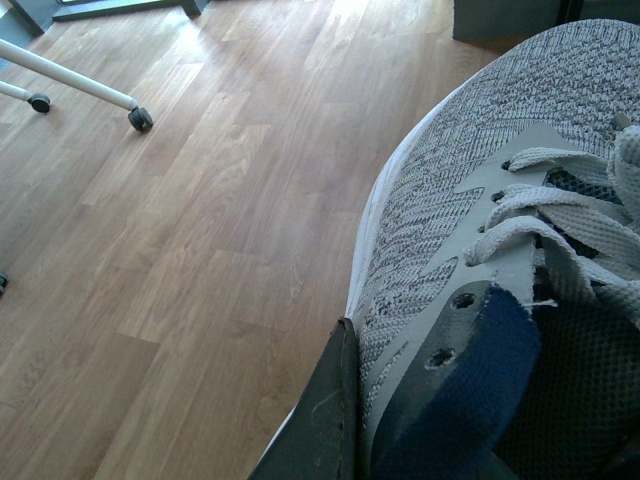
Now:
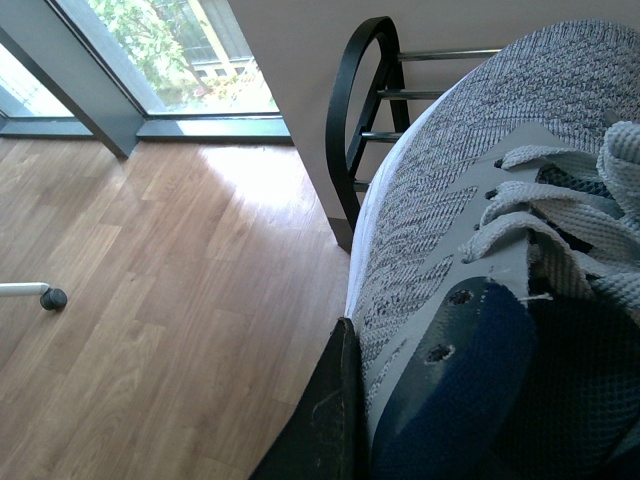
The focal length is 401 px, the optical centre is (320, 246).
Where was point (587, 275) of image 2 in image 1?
on the gripper
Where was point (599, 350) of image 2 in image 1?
on the gripper
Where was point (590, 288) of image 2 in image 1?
on the gripper
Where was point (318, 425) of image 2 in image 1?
on the gripper
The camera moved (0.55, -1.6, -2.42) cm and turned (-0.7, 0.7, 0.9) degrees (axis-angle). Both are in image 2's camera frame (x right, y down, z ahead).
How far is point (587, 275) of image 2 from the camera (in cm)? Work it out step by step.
Same point in image 1: it moves with the camera, so can't triangulate
Depth ≈ 8.2 cm
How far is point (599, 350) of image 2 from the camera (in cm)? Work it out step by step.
Same point in image 1: it moves with the camera, so can't triangulate
Depth ≈ 8.1 cm
